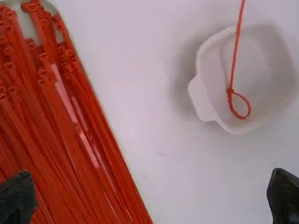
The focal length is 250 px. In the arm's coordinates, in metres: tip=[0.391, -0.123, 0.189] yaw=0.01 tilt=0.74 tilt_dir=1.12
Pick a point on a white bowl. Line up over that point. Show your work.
White bowl: pixel (209, 59)
Spot straight below the gripper: (84, 156)
Error right in the image ~ 0.182 m
Error up in the image ~ 0.138 m
Image right, in the arm's axes = (cos(yaw), sin(yaw)) = (cos(0.01), sin(0.01)) = (1.000, 0.010)
Image up, in the arm's axes = (-sin(yaw), cos(yaw)) = (-0.010, 1.000)
Move = error right * image right + error up * image up = 0.182 * (1.000, 0.010) + 0.138 * (-0.010, 1.000) = (0.181, 0.140) m
Target = tip + move = (0.391, -0.123) + (0.181, 0.140) = (0.572, 0.017) m
Distance to move = sqrt(0.181**2 + 0.140**2) = 0.229 m
Lined up to begin with (within 0.02 m)? 0.229 >= 0.02, so no
